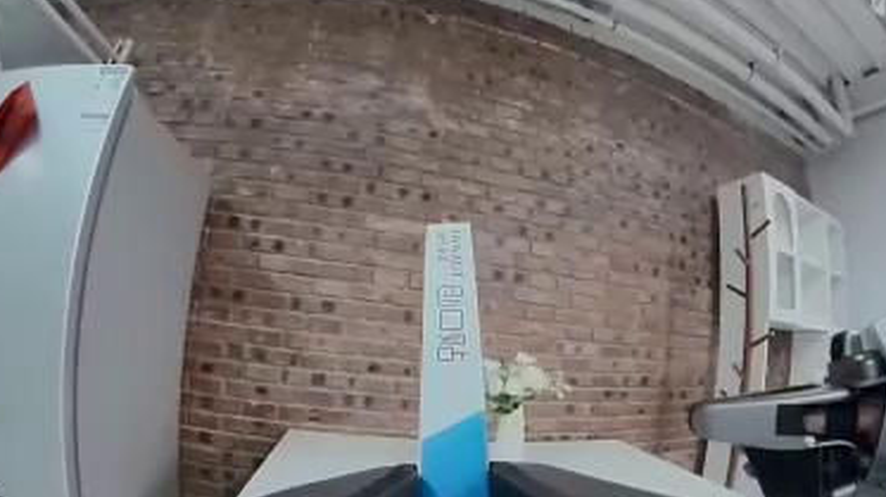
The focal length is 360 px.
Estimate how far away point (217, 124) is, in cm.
106.0
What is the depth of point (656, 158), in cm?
155.5
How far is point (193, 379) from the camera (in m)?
0.98
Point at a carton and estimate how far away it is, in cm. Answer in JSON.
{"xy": [452, 393], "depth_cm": 12.1}
